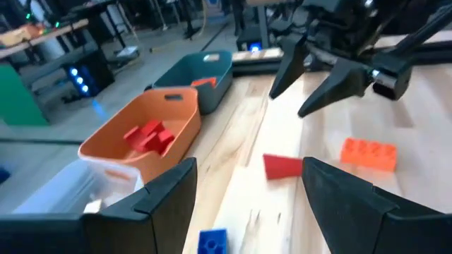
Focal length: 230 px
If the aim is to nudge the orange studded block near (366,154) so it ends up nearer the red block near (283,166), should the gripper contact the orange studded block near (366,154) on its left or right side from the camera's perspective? Right.
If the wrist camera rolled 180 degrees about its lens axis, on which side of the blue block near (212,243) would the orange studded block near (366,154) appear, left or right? Left.
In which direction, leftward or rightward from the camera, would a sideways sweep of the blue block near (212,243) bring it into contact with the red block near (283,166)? Rightward.
